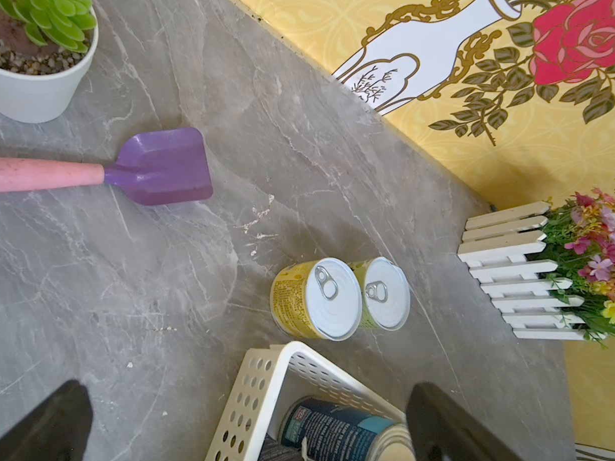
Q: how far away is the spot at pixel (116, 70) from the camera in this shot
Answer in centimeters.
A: Somewhere near 30.2 cm.
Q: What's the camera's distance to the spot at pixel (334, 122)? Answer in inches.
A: Close to 19.8 in.
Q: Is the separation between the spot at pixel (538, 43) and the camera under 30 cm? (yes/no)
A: No
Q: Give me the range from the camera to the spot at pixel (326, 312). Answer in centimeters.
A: 34.1 cm.
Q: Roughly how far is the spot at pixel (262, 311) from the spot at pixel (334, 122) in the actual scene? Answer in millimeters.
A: Close to 283 mm.
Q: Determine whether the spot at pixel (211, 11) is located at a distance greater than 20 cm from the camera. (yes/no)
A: Yes
